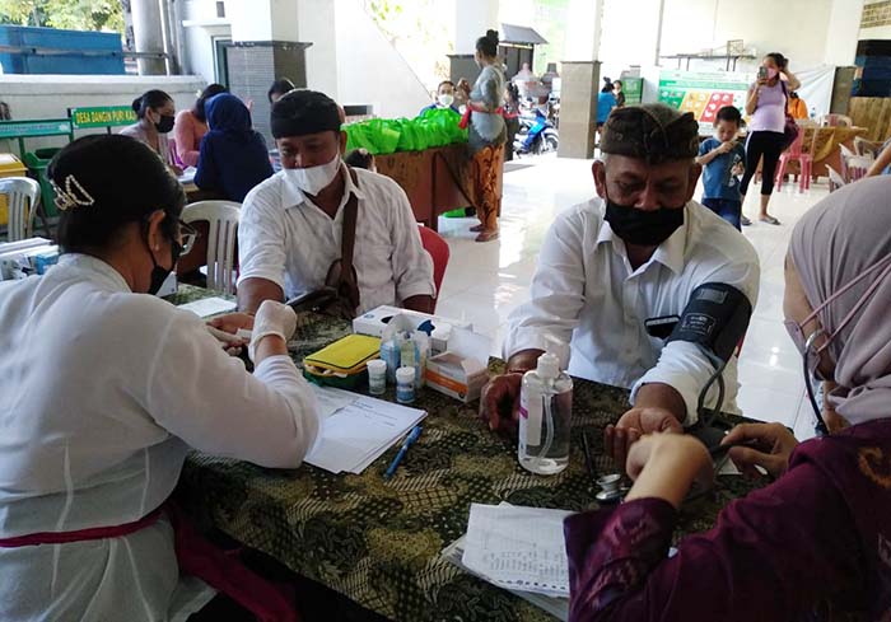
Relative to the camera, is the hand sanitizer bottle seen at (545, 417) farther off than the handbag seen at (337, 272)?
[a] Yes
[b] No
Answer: [b]
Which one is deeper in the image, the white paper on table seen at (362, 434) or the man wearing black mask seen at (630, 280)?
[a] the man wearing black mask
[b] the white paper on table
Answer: [a]
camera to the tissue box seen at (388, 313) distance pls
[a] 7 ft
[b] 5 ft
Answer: [a]
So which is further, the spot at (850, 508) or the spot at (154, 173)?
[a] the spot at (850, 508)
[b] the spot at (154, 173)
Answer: [b]
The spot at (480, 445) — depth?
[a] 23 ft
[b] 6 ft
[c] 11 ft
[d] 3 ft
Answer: [b]
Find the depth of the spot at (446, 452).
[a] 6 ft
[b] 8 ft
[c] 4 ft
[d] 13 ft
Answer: [a]
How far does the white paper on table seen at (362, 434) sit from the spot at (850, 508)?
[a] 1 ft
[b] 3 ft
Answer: [b]
